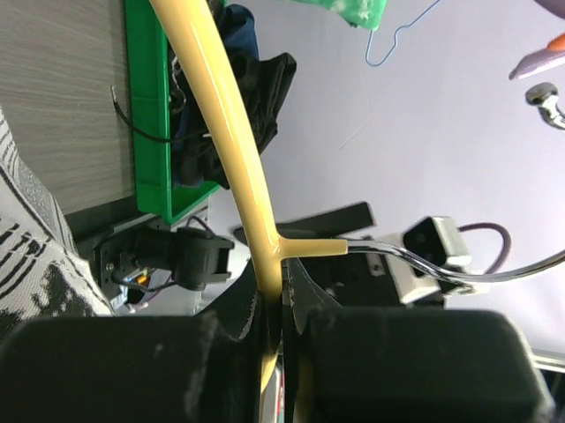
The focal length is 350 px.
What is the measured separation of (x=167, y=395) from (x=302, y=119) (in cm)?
76.6

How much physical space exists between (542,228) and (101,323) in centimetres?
90.3

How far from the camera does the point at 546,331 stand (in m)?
0.779

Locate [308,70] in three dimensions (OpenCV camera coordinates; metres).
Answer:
(0.054, -0.306, 0.736)

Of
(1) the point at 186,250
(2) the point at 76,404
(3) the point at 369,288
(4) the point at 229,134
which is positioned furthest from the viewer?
(1) the point at 186,250

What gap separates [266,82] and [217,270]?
293mm

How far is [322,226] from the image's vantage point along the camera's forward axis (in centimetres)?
28.1

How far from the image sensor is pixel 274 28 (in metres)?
0.725

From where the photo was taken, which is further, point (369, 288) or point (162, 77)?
point (162, 77)

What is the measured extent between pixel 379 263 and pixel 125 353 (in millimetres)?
273

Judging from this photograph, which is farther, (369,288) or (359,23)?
(359,23)

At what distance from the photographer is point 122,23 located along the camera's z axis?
44.4 cm

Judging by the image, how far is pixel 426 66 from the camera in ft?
2.293

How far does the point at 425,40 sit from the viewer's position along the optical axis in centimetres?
68.9

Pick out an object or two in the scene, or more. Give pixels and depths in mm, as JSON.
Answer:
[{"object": "green bin", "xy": [151, 115], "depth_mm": 474}]

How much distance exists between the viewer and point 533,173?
711 millimetres

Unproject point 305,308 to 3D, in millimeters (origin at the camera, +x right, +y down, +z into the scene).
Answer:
(5, 23, 84)

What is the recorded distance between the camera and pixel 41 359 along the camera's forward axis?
0.031 m
